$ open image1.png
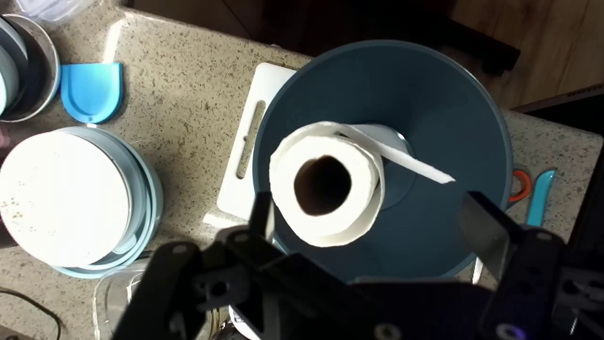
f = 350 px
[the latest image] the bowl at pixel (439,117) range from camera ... 446 millimeters
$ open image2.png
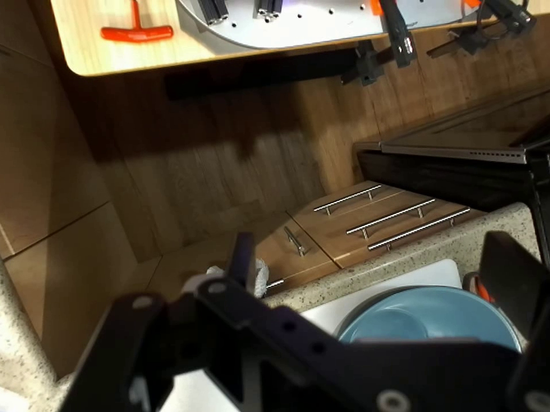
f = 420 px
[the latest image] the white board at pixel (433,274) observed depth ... 658 millimeters
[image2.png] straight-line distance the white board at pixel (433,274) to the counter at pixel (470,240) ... 85 millimeters
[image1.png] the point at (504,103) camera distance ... 1302 millimeters
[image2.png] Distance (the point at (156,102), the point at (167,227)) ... 413 millimeters
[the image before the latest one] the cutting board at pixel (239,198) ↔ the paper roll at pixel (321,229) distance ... 340 millimeters
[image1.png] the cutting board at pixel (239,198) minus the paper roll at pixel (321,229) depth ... 319 millimeters
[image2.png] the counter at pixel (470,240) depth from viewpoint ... 669 millimeters
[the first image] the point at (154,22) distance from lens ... 573 millimeters
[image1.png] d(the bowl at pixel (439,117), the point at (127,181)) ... 409 millimeters
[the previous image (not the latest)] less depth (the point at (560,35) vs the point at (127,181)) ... the point at (127,181)
